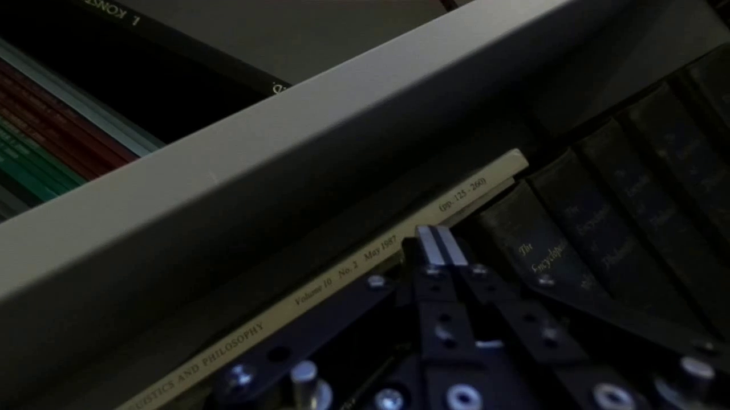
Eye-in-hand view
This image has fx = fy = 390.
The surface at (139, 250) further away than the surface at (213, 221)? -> No.
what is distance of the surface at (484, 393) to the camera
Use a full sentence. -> In this image, the depth of the surface at (484, 393) is roughly 2.8 inches.
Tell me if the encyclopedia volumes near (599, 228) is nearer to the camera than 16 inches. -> Yes.
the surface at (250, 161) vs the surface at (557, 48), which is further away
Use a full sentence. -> Comparing the surface at (250, 161) with the surface at (557, 48), the object at greater depth is the surface at (557, 48).
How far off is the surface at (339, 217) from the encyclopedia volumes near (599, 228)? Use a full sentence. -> The direct distance between the encyclopedia volumes near (599, 228) and the surface at (339, 217) works out to 10.8 inches.
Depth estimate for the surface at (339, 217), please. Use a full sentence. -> Along the camera's viewing axis, the surface at (339, 217) is 18.4 inches out.
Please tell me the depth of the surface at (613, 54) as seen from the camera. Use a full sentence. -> By my estimate, the surface at (613, 54) is 15.2 inches from the camera.
